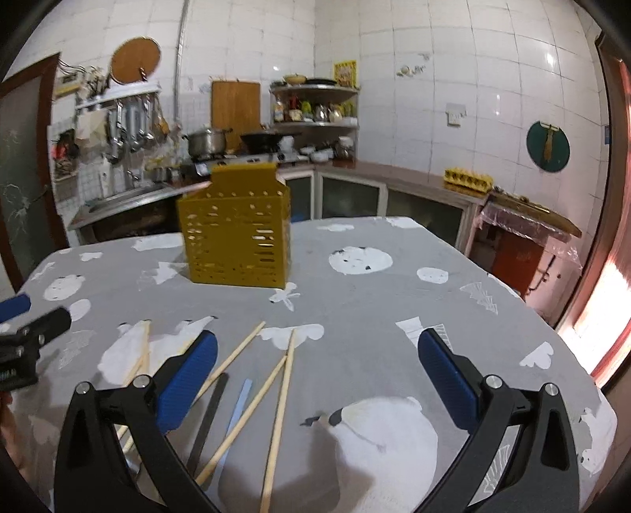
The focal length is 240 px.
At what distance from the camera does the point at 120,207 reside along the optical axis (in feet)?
2.616

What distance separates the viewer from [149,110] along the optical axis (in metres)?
1.060

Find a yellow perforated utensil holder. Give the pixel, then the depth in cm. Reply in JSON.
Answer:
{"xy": [237, 229], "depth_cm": 30.7}

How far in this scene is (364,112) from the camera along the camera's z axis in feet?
5.783

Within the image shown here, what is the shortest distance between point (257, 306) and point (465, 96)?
182.5 cm

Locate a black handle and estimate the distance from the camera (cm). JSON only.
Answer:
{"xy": [208, 418], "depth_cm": 16.4}

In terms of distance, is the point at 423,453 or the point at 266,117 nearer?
the point at 423,453

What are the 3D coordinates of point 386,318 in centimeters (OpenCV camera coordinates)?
(8.8, 7.4, 29.1)

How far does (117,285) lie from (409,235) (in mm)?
601

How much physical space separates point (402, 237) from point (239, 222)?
0.359 metres

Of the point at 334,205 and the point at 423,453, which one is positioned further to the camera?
the point at 334,205

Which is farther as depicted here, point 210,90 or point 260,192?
point 210,90

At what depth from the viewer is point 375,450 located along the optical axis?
0.146 metres

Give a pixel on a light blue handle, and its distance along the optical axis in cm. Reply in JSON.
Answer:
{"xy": [237, 410], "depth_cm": 17.6}

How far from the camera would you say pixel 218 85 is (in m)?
1.340

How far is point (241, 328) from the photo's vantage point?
0.881 feet

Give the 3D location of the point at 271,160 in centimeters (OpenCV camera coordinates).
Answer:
(-28.1, -62.1, 141.7)

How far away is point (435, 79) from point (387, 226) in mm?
1563

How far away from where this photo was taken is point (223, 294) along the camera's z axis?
1.062 feet

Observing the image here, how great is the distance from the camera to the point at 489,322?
26.6cm
